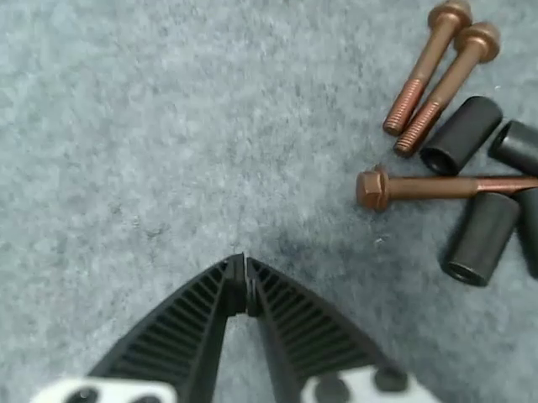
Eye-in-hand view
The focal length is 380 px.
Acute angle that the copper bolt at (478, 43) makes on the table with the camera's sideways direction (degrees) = 58
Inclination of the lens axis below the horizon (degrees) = 70
